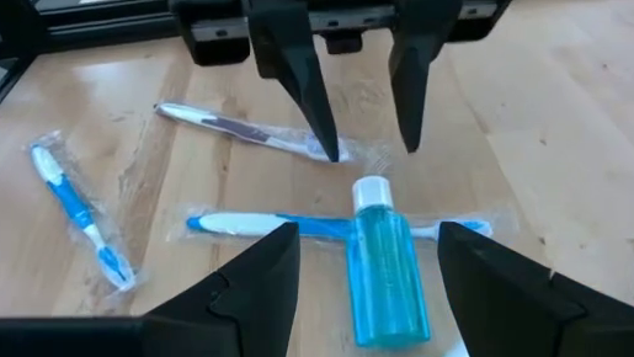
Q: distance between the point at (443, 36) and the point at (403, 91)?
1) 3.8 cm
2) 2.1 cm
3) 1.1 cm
1
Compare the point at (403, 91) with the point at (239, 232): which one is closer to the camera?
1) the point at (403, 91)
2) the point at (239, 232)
1
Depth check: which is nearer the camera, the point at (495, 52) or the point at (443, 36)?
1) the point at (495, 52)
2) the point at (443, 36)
2
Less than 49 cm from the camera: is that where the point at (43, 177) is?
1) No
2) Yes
2
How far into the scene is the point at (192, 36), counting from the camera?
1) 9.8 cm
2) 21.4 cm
2
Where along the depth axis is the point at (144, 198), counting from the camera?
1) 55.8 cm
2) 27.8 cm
2
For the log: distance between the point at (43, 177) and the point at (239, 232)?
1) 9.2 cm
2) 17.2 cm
2
